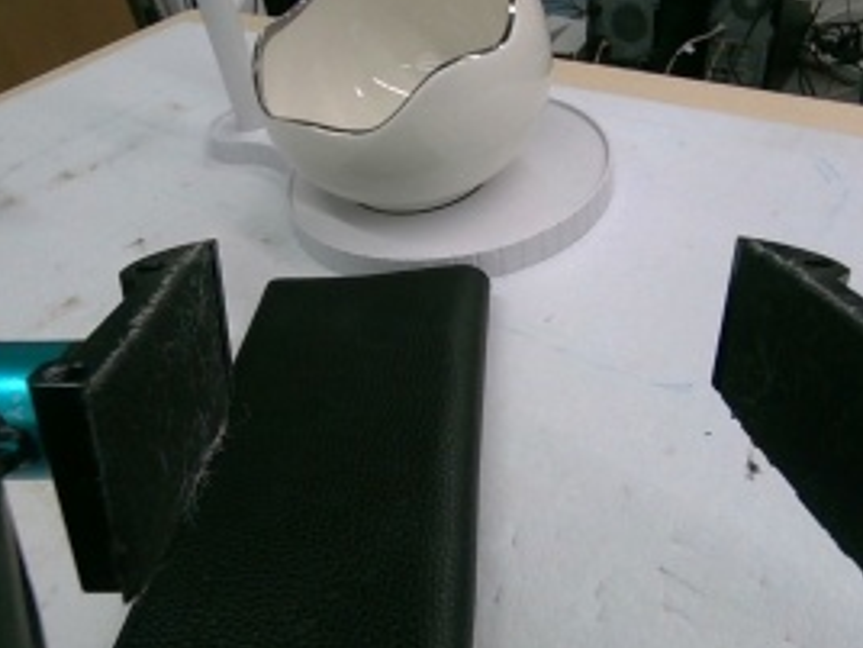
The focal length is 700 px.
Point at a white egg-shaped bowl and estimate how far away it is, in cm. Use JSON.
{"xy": [400, 66], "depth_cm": 36.1}
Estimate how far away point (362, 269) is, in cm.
31.6
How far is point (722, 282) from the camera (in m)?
0.282
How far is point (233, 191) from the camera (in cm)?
40.0
